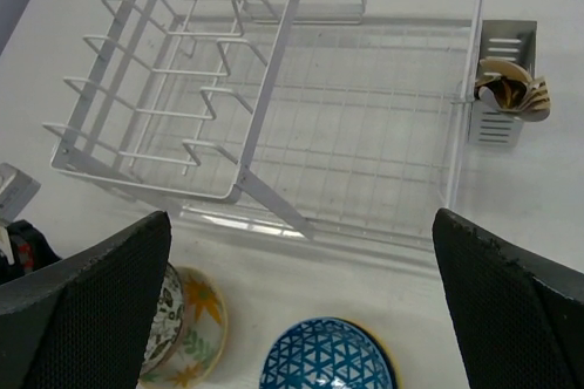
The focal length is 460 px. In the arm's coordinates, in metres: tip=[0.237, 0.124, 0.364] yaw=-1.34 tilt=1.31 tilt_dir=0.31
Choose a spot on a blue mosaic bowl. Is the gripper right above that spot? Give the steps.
Blue mosaic bowl: at (326, 376)
Spot straight below the gripper: (404, 311)
Error right in the picture ≈ -0.069 m
Error up in the picture ≈ -0.059 m
Picture right, in the arm's axes = (cos(yaw), sin(yaw)) = (cos(-1.34), sin(-1.34)) = (0.229, -0.973)
Picture up, in the arm's axes = (-sin(yaw), cos(yaw)) = (0.973, 0.229)
Move = error right · picture right + error up · picture up = -0.069 · (0.229, -0.973) + (-0.059) · (0.973, 0.229) = (-0.073, 0.054) m
Target = tip + move = (0.237, 0.124) + (-0.073, 0.054) = (0.164, 0.178) m
Distance to move = √((-0.073)² + 0.054²) = 0.091 m
Lined up (within 0.02 m)? 0.091 ≥ 0.02, so no
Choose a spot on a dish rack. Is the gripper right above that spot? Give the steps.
Dish rack: at (360, 94)
Spot straight below the gripper: (404, 311)
Error right in the picture ≈ -0.031 m
Error up in the picture ≈ 0.256 m
Picture right, in the arm's axes = (cos(yaw), sin(yaw)) = (cos(-1.34), sin(-1.34)) = (0.229, -0.973)
Picture up, in the arm's axes = (-sin(yaw), cos(yaw)) = (0.973, 0.229)
Move = error right · picture right + error up · picture up = -0.031 · (0.229, -0.973) + 0.256 · (0.973, 0.229) = (0.242, 0.089) m
Target = tip + move = (0.237, 0.124) + (0.242, 0.089) = (0.479, 0.213) m
Distance to move = √(0.242² + 0.089²) = 0.258 m
Lined up (within 0.02 m)? 0.258 ≥ 0.02, so no
